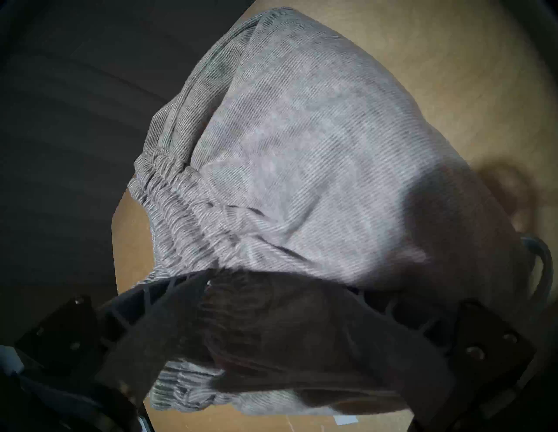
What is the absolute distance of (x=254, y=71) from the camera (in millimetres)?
102

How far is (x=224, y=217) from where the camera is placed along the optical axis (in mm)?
123

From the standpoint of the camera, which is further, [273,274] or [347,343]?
[273,274]

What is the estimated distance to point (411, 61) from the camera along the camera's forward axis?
4.11 inches

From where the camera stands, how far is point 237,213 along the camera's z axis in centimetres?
11.8

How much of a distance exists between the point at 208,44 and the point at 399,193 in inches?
32.20

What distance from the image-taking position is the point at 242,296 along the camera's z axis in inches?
4.38

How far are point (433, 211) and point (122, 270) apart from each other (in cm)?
43.3

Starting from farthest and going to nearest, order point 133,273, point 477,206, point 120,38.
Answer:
point 120,38 → point 133,273 → point 477,206

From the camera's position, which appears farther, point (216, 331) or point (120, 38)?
point (120, 38)

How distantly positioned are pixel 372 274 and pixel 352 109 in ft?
0.218

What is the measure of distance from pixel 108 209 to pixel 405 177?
1288 millimetres

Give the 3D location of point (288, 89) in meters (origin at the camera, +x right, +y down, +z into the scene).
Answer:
(0.006, -0.059, 0.096)

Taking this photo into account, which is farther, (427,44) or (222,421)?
(222,421)

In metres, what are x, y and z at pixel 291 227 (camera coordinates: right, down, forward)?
(0.007, 0.006, 0.097)

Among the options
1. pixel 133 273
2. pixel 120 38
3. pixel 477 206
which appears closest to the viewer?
pixel 477 206

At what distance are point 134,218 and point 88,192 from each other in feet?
2.742

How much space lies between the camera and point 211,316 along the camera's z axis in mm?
107

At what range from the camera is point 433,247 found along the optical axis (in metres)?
0.072

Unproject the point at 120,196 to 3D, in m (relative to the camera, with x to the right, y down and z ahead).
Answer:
(-0.758, -0.090, 0.960)

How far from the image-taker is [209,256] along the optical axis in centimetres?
12.5

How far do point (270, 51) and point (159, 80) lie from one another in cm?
77.0

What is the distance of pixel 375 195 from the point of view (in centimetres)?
7.8
